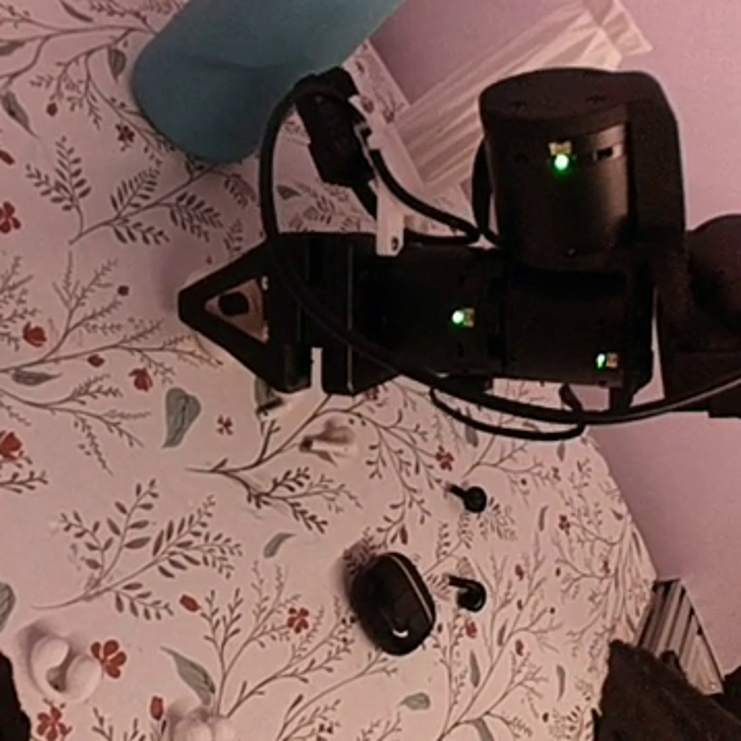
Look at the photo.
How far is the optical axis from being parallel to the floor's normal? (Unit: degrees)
55
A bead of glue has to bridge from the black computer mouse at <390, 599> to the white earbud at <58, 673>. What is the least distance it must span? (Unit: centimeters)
15
